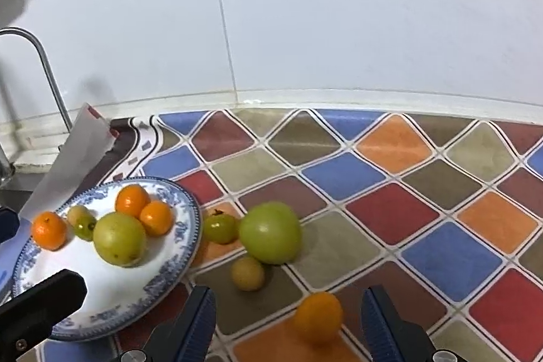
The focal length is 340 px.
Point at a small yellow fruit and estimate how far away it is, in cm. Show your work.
Location: (248, 273)
Endpoints: (230, 274), (266, 274)
Apparent span = 266 − 230 = 36 px
Real span ≈ 2.7 cm
Distance from the camera = focal length × real span / apparent span = 340 × 2.7 / 36 = 25.5 cm
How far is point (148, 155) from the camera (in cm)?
45.2
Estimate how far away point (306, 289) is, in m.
0.26
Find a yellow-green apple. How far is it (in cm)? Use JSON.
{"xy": [118, 238], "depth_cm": 26.7}
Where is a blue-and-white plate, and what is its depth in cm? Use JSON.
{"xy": [184, 262], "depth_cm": 27.5}
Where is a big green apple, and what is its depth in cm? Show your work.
Location: (271, 233)
Endpoints: (238, 236), (302, 231)
Apparent span = √((302 − 238)² + (236 − 231)²) = 64 px
Real span ≈ 5.0 cm
Distance from the camera = focal length × real span / apparent span = 340 × 5.0 / 64 = 26.6 cm
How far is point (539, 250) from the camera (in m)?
0.26
